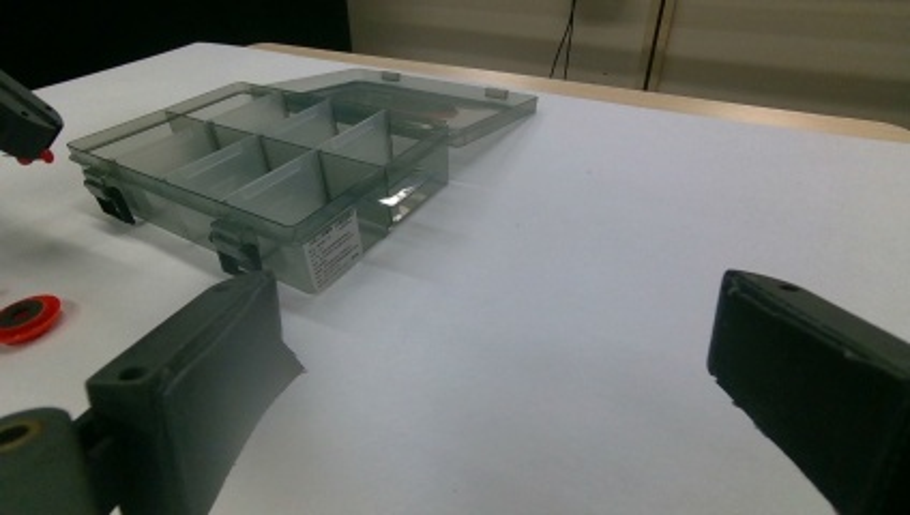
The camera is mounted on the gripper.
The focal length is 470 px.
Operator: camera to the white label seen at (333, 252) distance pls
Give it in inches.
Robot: about 8.7 inches
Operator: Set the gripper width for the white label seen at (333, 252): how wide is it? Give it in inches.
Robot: about 1.2 inches
